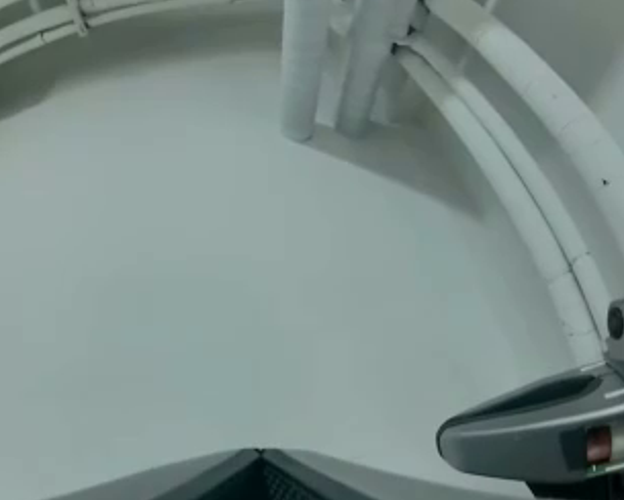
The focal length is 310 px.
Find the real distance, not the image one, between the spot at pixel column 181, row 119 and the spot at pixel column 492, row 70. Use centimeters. around 103.0 cm
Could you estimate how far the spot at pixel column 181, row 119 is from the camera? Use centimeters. around 104.8 cm
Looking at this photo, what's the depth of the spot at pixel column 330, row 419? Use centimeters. around 63.8 cm
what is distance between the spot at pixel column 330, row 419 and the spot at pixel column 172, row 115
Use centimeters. around 113.6 cm
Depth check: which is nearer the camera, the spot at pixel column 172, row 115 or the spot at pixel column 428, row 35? the spot at pixel column 428, row 35
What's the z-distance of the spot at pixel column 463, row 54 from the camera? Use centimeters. around 83.7 cm
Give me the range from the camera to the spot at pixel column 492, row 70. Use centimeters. around 83.3 cm
